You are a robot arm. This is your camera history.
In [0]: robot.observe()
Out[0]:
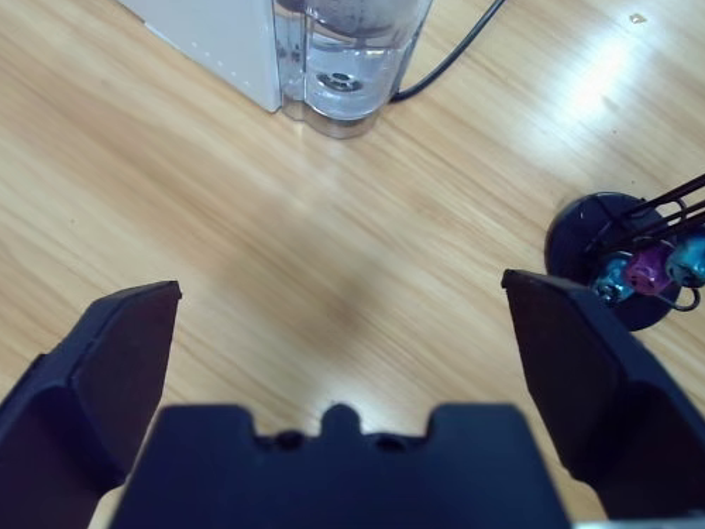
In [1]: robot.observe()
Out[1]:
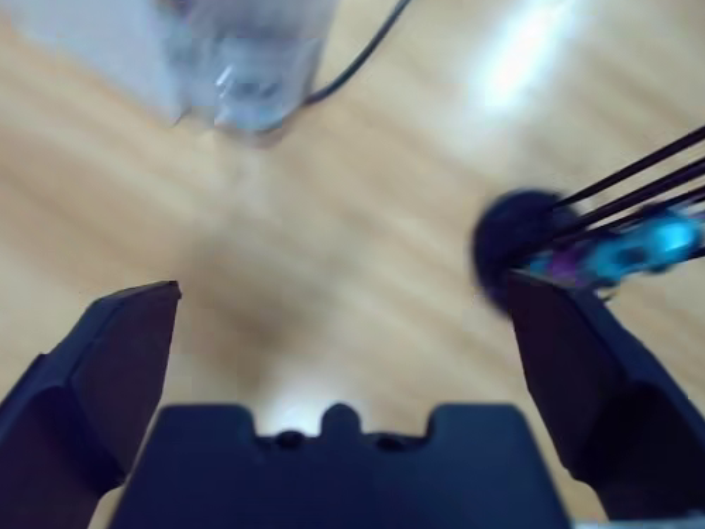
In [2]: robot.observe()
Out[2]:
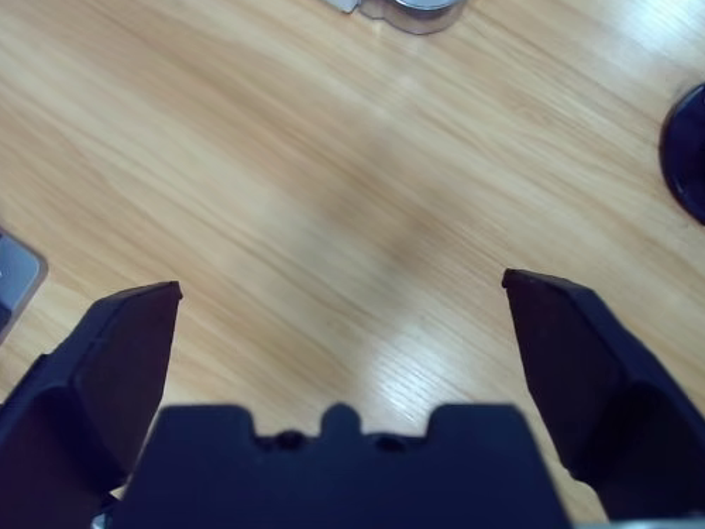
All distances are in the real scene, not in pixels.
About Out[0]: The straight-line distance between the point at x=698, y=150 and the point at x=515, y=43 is 18.3 centimetres.
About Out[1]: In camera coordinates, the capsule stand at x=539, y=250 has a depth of 30.2 centimetres.
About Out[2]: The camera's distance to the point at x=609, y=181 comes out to 30.2 centimetres.
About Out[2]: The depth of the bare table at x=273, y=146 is 30.9 centimetres.
